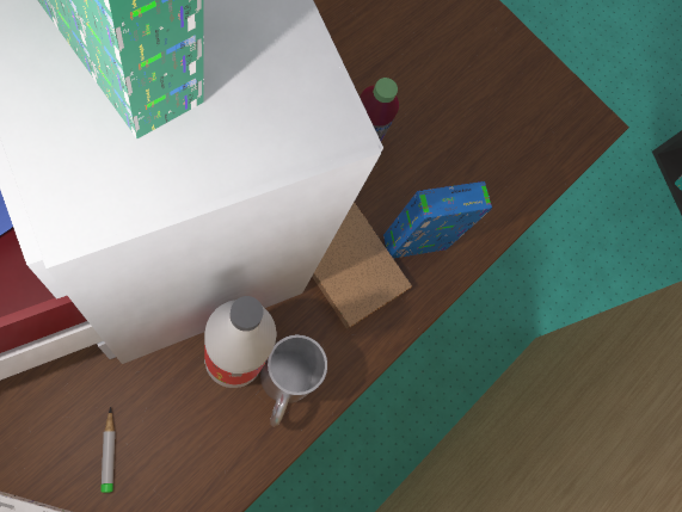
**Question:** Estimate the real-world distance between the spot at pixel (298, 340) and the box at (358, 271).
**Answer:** The distance of the spot at pixel (298, 340) from the box at (358, 271) is about 6 inches.

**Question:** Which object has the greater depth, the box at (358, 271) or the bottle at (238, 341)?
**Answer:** When the box at (358, 271) and the bottle at (238, 341) are compared by camera distance, the farther is the box.

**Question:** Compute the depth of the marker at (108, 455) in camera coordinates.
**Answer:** The depth of the marker at (108, 455) is 34 inches.

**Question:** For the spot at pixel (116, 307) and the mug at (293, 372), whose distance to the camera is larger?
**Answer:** In terms of distance to the camera, between the spot at pixel (116, 307) and the mug at (293, 372) the larger belongs to the mug at (293, 372).

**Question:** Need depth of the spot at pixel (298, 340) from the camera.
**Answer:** From the viewpoint of this photo, the spot at pixel (298, 340) is 34 inches away.

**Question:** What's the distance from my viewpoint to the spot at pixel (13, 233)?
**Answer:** The z-distance from the camera to the spot at pixel (13, 233) is 28 inches.

